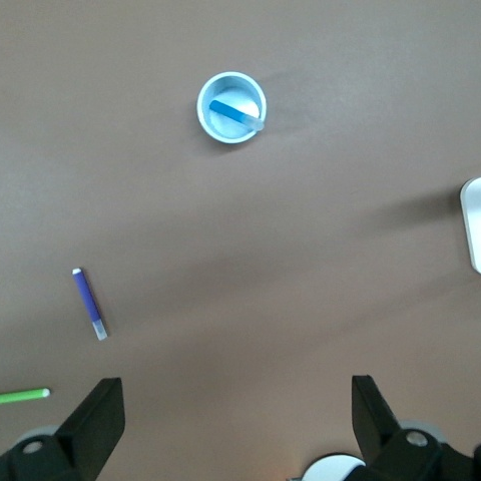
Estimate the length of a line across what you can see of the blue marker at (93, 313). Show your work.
Physical size ≈ 13.3 cm
Opposite edges: (76, 269), (103, 339)
Apparent size = √((103 − 76)² + (339 − 269)²) = 75 px
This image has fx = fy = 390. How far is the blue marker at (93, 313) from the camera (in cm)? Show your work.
Depth = focal length × physical size / apparent size = 390 × 13.3 / 75 = 69.2 cm
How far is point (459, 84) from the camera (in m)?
0.59
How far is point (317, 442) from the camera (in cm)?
74.3
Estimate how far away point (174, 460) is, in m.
0.75
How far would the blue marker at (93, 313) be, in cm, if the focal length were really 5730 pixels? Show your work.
Depth = focal length × physical size / apparent size = 5730 × 13.3 / 75 = 1016.1 cm
